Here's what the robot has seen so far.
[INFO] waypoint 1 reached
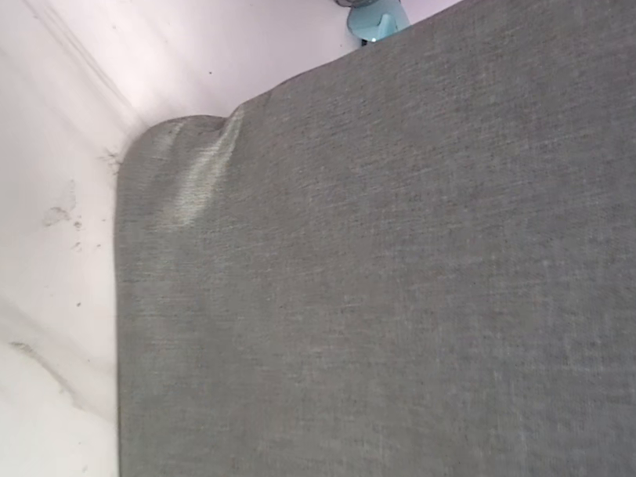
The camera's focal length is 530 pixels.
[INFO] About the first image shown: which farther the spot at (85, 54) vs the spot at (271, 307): the spot at (85, 54)
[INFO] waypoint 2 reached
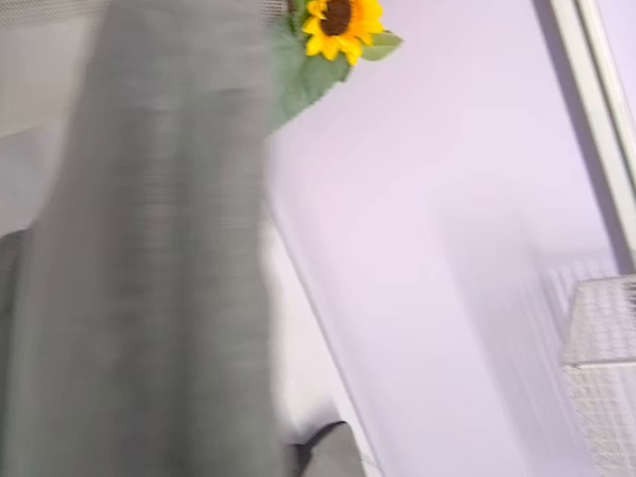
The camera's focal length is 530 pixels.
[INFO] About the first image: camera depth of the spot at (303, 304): 20 cm
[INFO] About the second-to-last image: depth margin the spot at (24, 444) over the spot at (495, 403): 6 cm
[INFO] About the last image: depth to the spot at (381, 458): 83 cm
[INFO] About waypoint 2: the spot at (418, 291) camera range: 74 cm
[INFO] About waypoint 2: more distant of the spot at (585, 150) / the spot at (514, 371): the spot at (514, 371)
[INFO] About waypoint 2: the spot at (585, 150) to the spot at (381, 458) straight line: 48 cm
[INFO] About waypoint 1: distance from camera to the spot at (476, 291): 16 cm
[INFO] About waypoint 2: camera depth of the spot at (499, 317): 71 cm
